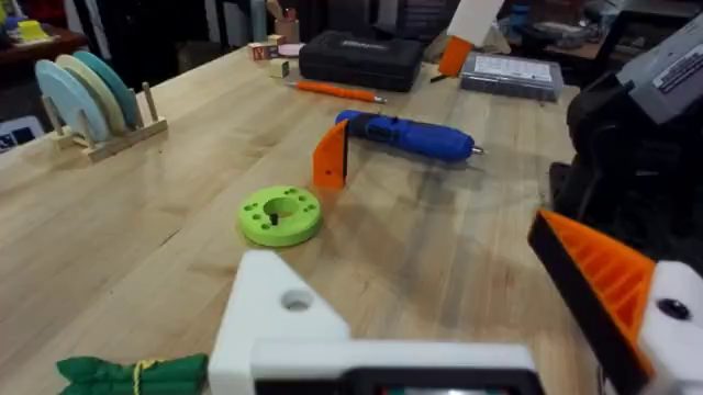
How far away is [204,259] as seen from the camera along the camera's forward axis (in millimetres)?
397

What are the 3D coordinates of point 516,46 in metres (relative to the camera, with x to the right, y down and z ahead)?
(0.709, -0.652, 1.684)

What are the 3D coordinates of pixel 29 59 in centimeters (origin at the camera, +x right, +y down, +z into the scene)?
(-100.3, -44.5, 125.6)

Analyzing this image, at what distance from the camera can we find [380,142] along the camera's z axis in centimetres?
60.7

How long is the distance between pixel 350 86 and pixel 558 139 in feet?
1.282

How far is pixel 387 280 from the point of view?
1.261 feet

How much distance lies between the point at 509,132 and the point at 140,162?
22.15 inches

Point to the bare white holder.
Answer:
(288, 318)

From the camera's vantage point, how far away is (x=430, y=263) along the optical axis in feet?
1.329

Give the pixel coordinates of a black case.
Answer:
(363, 55)

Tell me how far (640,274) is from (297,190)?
0.358 metres

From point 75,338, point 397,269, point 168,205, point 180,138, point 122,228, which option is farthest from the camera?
point 180,138

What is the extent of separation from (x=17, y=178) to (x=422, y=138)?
0.520 meters

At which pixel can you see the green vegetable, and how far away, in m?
[131, 376], 0.278 m

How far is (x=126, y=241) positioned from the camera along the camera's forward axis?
411 mm

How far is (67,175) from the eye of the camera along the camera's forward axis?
50.4cm

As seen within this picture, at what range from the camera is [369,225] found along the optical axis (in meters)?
0.449

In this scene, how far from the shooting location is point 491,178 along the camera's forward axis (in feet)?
1.784

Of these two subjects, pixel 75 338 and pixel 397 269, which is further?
pixel 397 269

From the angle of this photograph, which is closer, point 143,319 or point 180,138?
point 143,319
